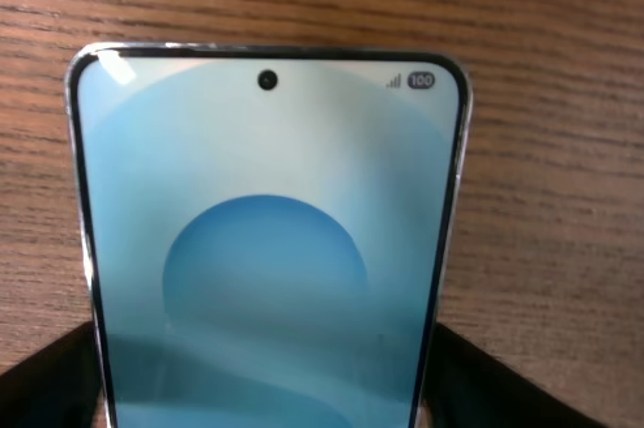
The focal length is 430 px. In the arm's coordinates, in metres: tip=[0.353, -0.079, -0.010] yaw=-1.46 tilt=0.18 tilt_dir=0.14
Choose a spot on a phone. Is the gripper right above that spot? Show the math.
Phone: pixel (271, 154)
Going straight down, the gripper lands at: (265, 344)
Error right in the picture ≈ 0.000 m
Error up in the picture ≈ 0.044 m
Picture right, in the arm's axes = (cos(yaw), sin(yaw)) = (cos(-1.46), sin(-1.46)) = (0.111, -0.994)
Picture up, in the arm's axes = (-sin(yaw), cos(yaw)) = (0.994, 0.111)
Move = error right * picture right + error up * picture up = 0.000 * (0.111, -0.994) + 0.044 * (0.994, 0.111) = (0.044, 0.005) m
Target = tip + move = (0.353, -0.079) + (0.044, 0.005) = (0.397, -0.074) m
Length of the move = sqrt(0.044^2 + 0.005^2) = 0.044 m
Lined up (within 0.02 m)? 0.044 >= 0.02, so no
